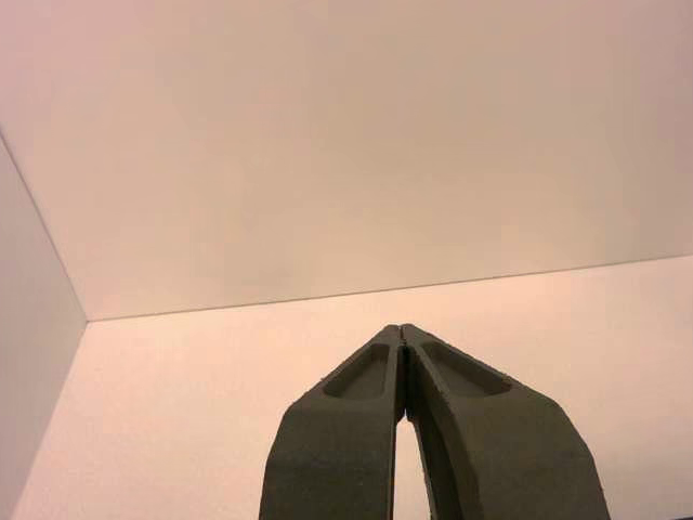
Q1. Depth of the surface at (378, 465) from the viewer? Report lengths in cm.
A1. 7.0

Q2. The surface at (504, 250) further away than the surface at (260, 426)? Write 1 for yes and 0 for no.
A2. 1

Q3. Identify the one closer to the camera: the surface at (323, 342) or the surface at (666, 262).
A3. surface at (323, 342)

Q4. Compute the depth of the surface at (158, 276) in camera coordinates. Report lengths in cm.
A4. 63.6

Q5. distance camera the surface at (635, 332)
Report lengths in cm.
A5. 61.9

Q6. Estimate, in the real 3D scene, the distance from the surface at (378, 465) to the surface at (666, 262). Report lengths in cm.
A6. 83.3

